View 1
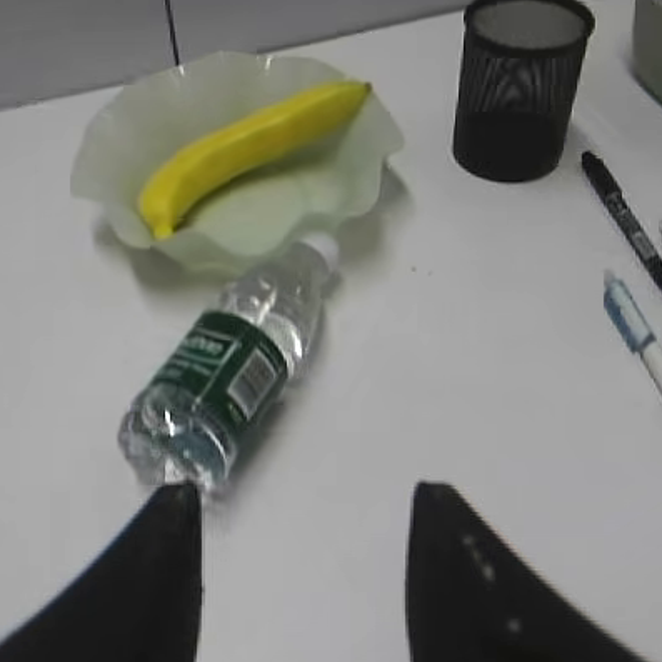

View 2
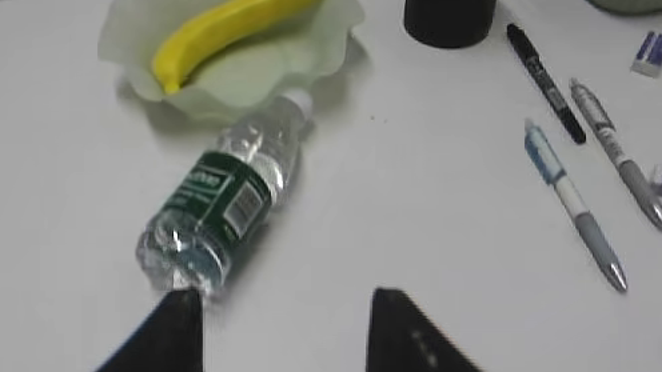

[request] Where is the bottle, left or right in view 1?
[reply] Left
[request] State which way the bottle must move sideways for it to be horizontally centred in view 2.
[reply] Right
